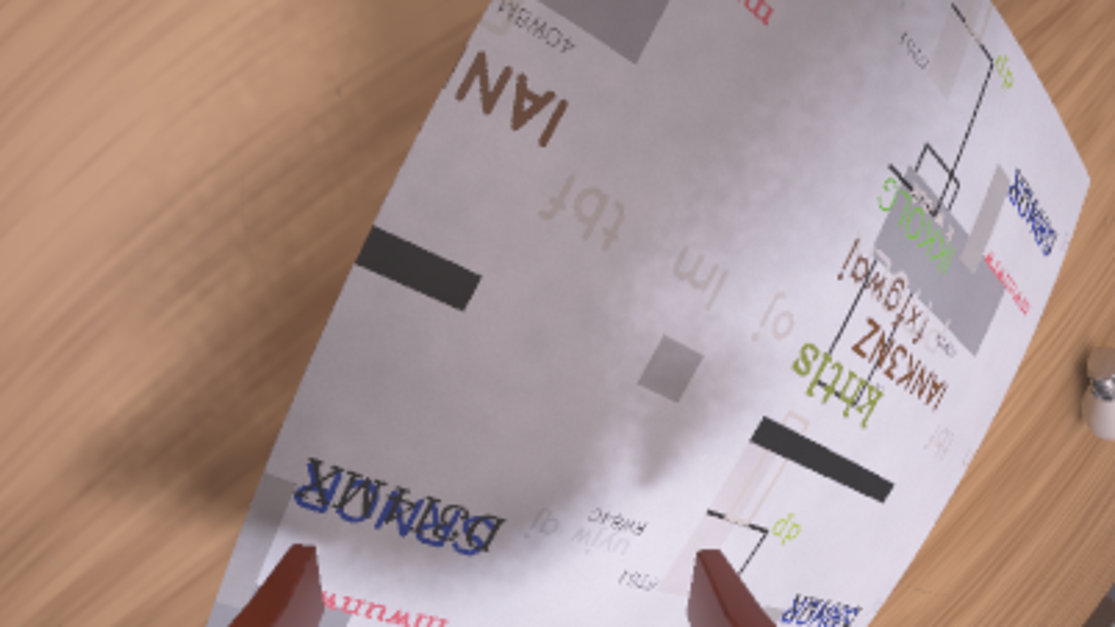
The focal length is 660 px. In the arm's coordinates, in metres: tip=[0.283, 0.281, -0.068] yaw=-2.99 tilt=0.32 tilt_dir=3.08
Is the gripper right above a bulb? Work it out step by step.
Bulb: pixel (1108, 395)
Spot straight below the gripper: (462, 501)
Offset right in the image ≈ 0.258 m
Offset up in the image ≈ -0.005 m (as if seen from straight overhead; perspective puts the point's pixel above the landing spot)
Image right, in the arm's axes = (cos(yaw), sin(yaw)) = (cos(-2.99), sin(-2.99)) = (-0.989, -0.151)
Image up, in the arm's axes = (-sin(yaw), cos(yaw)) = (0.151, -0.989)
Move = offset right · image right + offset up · image up = 0.258 · (-0.989, -0.151) + (-0.005) · (0.151, -0.989) = (-0.256, -0.034) m
Target = tip + move = (0.283, 0.281) + (-0.256, -0.034) = (0.027, 0.247) m
Distance to move = √((-0.256)² + (-0.034)²) = 0.258 m
Lined up (within 0.02 m)? 0.258 ≥ 0.02, so no
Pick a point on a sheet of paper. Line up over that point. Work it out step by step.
Sheet of paper: pixel (653, 339)
Spot straight below the gripper: (462, 501)
Offset right in the image ≈ 0.040 m
Offset up in the image ≈ 0.030 m
Image right, in the arm's axes = (cos(yaw), sin(yaw)) = (cos(-2.99), sin(-2.99)) = (-0.989, -0.151)
Image up, in the arm's axes = (-sin(yaw), cos(yaw)) = (0.151, -0.989)
Move = offset right · image right + offset up · image up = 0.040 · (-0.989, -0.151) + 0.030 · (0.151, -0.989) = (-0.035, -0.036) m
Target = tip + move = (0.283, 0.281) + (-0.035, -0.036) = (0.248, 0.245) m
Distance to move = √((-0.035)² + (-0.036)²) = 0.050 m
Already lined up (within 0.02 m)? 0.050 ≥ 0.02, so no
